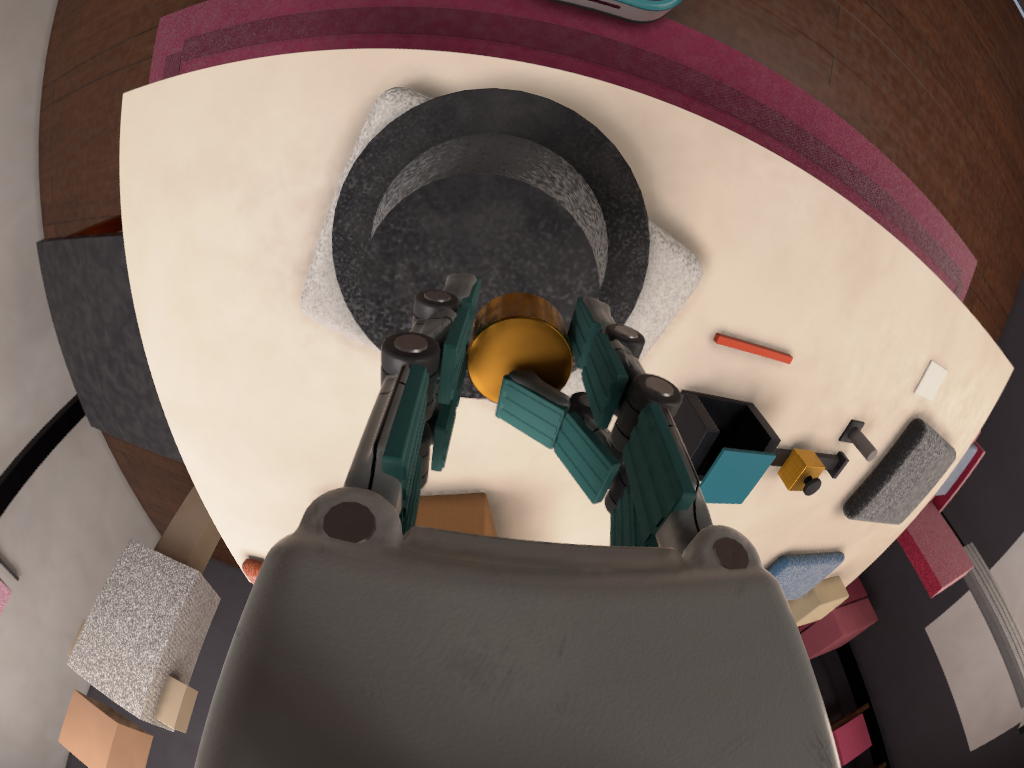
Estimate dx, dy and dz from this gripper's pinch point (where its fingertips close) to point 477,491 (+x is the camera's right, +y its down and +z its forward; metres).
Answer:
(-0.067, 0.209, 0.555)

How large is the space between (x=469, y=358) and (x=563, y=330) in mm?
38

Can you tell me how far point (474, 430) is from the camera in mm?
623

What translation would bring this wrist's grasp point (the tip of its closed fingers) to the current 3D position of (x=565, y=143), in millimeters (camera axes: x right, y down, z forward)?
(51, -232, 188)

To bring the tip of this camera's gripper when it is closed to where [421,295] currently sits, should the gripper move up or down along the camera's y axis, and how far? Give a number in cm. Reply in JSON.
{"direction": "up", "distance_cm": 2.0}

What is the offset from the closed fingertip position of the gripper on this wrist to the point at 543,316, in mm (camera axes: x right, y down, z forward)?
(9, -17, -3)

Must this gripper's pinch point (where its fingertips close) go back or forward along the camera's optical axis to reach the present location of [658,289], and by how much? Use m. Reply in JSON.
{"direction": "forward", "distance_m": 0.290}

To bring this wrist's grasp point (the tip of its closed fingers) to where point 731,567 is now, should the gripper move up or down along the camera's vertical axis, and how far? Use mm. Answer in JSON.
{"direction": "down", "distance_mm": 40}

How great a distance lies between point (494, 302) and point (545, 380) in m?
0.039

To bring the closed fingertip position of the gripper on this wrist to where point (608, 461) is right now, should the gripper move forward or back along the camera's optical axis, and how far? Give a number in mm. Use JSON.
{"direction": "back", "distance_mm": 32}

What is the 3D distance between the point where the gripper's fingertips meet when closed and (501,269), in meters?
0.141

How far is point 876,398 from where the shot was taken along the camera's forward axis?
60.4cm

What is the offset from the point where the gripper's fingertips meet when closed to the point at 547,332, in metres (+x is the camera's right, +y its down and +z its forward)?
(0.010, -0.010, -0.005)

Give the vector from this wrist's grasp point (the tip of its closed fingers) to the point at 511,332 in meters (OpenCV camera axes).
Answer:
(-0.003, -0.010, -0.005)

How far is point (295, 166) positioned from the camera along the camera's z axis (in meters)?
0.393

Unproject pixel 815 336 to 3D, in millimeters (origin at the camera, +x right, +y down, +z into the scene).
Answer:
(525, -82, 528)

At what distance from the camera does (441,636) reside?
37 mm

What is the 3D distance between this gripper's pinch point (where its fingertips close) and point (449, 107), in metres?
0.322

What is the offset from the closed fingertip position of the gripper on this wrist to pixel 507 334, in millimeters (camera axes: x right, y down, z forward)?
(-5, -9, -4)

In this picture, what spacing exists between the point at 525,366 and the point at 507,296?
3.2 cm
